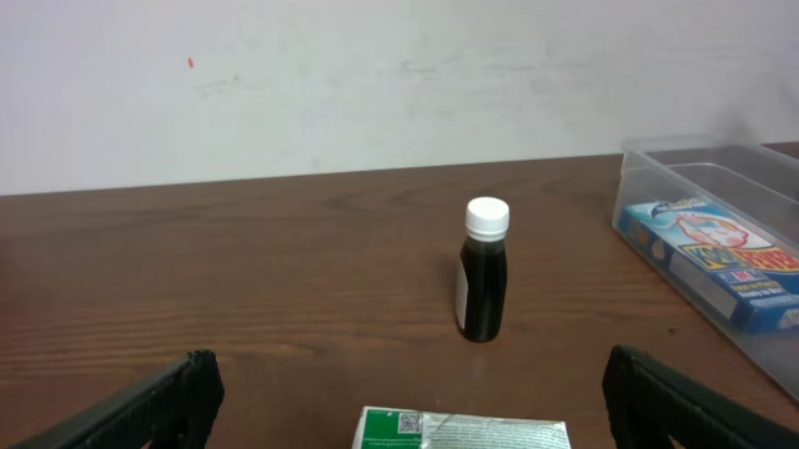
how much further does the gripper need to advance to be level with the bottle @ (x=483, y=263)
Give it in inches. 6.9 inches
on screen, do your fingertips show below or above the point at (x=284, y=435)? above
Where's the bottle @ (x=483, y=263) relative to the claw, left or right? right
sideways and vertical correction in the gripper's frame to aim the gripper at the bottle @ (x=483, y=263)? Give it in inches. 2.3 inches to the right; 3.1 inches down
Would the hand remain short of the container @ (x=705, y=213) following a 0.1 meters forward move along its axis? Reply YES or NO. YES
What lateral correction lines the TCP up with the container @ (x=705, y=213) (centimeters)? 24.6 centimeters to the right
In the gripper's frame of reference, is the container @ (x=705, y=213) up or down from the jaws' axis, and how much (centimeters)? 6.2 centimeters down
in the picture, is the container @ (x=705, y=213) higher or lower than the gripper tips higher
